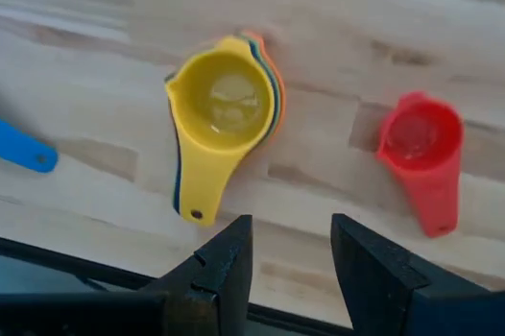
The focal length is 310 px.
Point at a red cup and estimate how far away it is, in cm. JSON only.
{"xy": [420, 132], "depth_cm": 25.9}
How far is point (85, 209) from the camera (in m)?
0.319
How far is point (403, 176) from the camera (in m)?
0.249
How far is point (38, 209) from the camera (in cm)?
32.6
